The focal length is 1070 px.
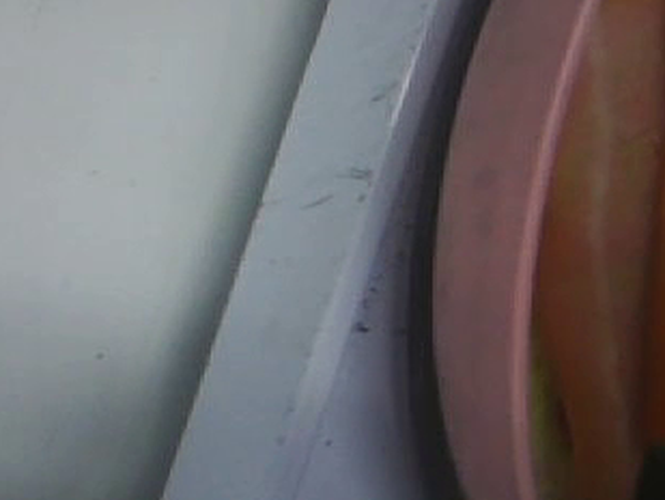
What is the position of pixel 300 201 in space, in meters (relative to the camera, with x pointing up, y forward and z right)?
(0.009, 0.207, -0.006)

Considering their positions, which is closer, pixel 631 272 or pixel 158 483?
pixel 631 272

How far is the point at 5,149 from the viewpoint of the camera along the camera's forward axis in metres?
0.20

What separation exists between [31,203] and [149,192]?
26 mm

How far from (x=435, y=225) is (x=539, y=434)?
0.152 ft

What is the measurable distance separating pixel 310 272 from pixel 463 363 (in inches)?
1.36

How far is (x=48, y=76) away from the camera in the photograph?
20.2cm

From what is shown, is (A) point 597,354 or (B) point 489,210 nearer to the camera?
(B) point 489,210

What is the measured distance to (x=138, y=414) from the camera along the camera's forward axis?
233 mm

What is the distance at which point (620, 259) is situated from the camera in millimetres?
200

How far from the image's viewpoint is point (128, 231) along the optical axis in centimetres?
22.1

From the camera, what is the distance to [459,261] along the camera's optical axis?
181mm

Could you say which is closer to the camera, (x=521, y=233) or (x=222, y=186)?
(x=521, y=233)

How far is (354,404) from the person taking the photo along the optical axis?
0.21 meters

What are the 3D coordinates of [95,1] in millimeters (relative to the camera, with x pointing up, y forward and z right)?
(48, 205, -45)

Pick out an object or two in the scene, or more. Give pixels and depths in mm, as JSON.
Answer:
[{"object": "round plate", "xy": [493, 270], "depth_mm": 173}]

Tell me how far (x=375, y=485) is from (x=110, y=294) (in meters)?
0.07

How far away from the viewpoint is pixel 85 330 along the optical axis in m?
0.22
